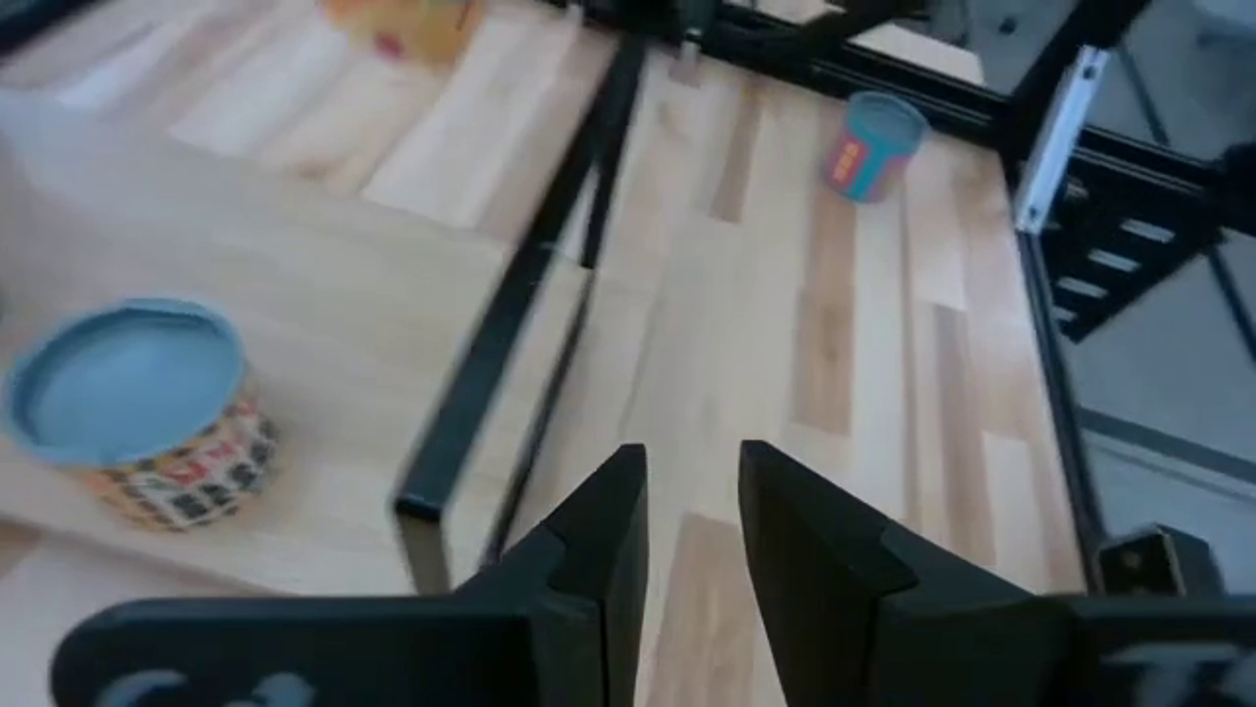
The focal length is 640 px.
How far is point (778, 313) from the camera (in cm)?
42.2
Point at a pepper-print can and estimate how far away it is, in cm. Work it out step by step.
Position in the image: (132, 409)
Endpoints: (96, 312), (182, 531)
Size in pixels = √((182 - 96)² + (531 - 312)²) = 235 px
Physical size ≈ 8.2 cm
Distance from the camera = focal length · physical size / size in pixels = 640 · 8.2 / 235 = 22.3 cm
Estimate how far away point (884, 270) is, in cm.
46.9
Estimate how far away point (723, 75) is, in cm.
57.6
